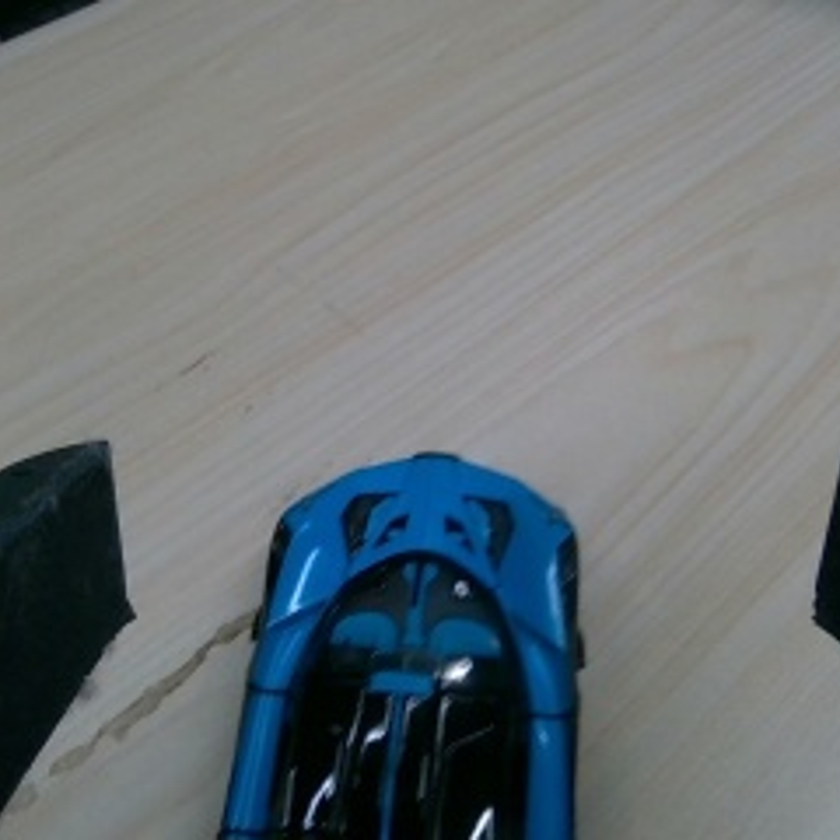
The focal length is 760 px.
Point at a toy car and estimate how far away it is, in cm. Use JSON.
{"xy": [414, 684], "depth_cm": 13.9}
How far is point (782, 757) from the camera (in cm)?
15.4
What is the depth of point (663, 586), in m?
0.177
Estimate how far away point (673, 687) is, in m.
0.164
